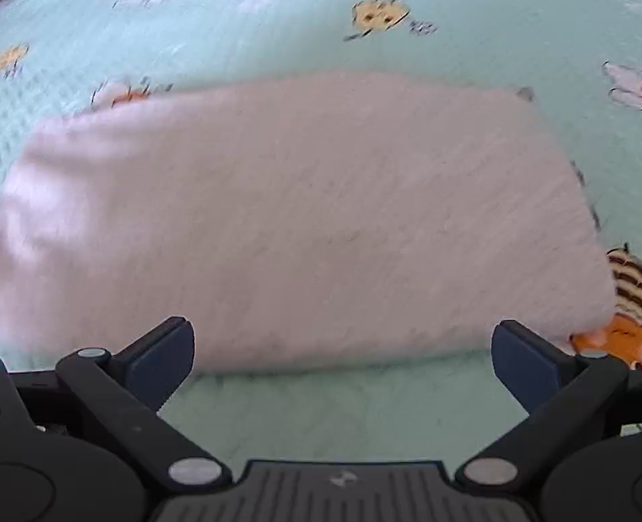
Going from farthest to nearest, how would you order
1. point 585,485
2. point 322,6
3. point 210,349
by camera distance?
point 322,6, point 210,349, point 585,485

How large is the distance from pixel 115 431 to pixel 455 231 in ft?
0.784

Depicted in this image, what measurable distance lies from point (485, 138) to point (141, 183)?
0.239 m

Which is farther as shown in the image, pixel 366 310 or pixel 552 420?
pixel 366 310

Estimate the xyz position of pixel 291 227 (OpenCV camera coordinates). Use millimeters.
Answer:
(-17, -20, 292)

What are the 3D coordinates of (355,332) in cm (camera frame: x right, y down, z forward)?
(1.7, 3.6, 24.9)

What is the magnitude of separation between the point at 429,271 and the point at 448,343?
41 millimetres

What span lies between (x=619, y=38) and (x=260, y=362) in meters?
0.566

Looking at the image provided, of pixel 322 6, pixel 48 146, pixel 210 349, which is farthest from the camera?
pixel 322 6

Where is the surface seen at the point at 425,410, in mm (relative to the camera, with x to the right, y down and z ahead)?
(51, 75, 238)

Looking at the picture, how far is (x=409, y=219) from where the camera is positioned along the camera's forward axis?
0.287 metres

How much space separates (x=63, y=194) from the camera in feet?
1.087

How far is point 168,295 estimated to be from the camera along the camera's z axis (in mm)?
269

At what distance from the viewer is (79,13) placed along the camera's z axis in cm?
67.9

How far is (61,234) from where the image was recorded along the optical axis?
0.305 m

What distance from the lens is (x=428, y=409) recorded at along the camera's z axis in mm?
238

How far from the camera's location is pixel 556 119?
0.401 m

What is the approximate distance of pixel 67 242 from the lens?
300mm

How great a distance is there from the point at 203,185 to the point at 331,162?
0.085 meters

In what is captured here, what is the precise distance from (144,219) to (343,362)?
155 mm

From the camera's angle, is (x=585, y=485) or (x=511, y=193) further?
(x=511, y=193)

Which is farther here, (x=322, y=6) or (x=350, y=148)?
(x=322, y=6)

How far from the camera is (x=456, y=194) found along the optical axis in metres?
0.294
